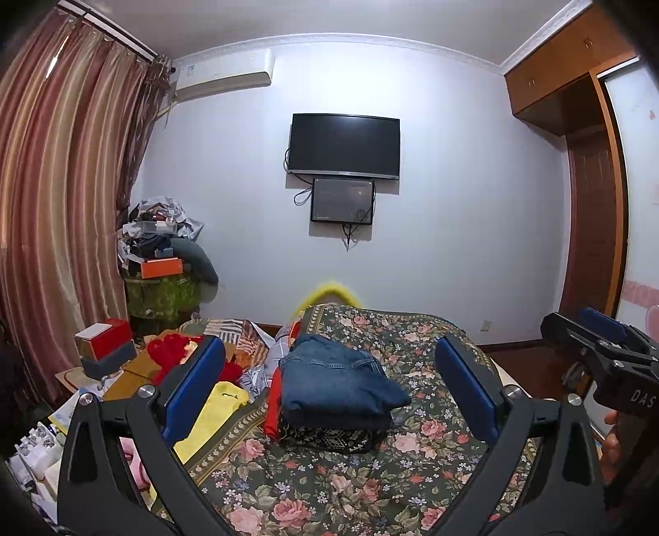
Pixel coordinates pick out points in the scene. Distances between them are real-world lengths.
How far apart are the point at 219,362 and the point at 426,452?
484 millimetres

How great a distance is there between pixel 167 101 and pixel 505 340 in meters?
3.64

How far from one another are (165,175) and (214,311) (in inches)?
46.52

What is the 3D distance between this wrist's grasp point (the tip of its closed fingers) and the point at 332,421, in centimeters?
37.3

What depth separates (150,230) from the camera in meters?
1.37

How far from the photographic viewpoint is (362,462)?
1.271 feet

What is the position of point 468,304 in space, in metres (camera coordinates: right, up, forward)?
(1.069, -0.294, 1.716)

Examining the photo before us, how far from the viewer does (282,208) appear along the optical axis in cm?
165.1

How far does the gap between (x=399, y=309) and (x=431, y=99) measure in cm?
159.3

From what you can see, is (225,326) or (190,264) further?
(190,264)

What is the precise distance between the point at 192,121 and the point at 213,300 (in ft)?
4.74

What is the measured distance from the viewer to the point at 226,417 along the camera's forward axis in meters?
0.44

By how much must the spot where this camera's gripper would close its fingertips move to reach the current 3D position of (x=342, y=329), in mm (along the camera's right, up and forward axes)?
(44, -188, 732)

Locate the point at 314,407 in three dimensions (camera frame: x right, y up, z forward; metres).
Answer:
(-0.027, -0.245, 0.387)

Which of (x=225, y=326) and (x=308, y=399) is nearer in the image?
(x=308, y=399)

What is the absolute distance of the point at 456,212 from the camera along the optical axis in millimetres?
1607

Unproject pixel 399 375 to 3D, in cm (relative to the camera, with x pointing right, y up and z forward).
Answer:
(21.7, -33.9, 70.9)

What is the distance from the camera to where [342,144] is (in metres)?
1.50

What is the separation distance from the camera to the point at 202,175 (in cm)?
162.4

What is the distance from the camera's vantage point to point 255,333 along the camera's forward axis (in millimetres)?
1117

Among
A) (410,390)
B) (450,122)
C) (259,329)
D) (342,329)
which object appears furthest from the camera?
(450,122)

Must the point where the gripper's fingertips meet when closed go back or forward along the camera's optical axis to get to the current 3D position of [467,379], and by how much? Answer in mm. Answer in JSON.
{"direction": "back", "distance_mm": 46}

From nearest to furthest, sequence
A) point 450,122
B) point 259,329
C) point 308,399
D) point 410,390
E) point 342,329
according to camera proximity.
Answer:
point 308,399, point 410,390, point 342,329, point 259,329, point 450,122

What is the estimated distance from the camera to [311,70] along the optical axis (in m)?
1.46

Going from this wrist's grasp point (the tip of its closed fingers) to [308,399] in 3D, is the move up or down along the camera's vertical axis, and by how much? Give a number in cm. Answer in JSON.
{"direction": "down", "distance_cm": 19.5}

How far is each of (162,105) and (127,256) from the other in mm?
1347

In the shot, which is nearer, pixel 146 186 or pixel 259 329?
pixel 259 329
